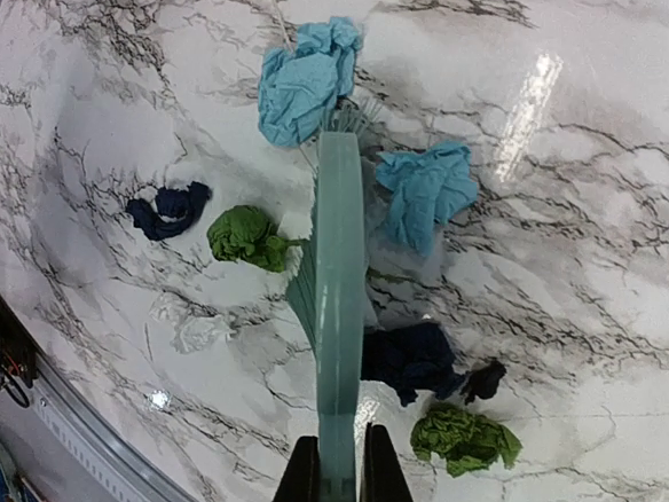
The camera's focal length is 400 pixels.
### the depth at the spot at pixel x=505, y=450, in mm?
Approximately 166 millimetres

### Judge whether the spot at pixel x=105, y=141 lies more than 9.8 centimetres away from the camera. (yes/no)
Yes

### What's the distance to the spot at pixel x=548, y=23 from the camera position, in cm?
Approximately 13.8 centimetres

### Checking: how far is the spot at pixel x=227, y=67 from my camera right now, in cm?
Approximately 19.5 centimetres

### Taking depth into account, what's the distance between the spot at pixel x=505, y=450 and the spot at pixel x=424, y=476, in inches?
Approximately 2.0 inches

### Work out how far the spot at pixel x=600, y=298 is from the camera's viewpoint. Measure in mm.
Approximately 149 millimetres

